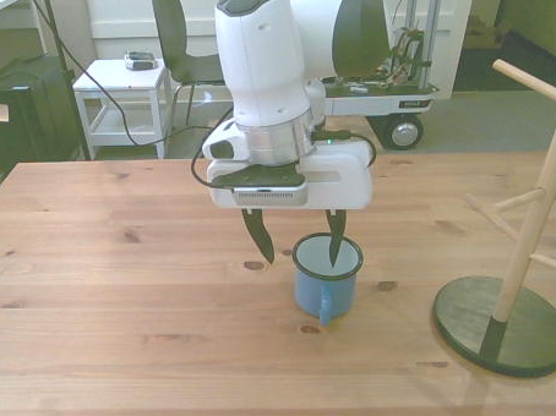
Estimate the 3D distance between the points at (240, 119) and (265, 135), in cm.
3.3
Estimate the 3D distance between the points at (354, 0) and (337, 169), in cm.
18.0
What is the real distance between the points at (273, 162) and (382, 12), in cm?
19.5
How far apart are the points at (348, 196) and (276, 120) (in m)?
0.126
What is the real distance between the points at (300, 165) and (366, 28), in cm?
16.1
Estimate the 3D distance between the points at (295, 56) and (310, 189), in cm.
15.6
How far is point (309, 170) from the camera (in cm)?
55.4
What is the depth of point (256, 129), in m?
0.515
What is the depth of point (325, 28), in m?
0.520
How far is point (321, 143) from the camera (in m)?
0.543
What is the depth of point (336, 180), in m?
0.546
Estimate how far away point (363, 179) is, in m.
0.536
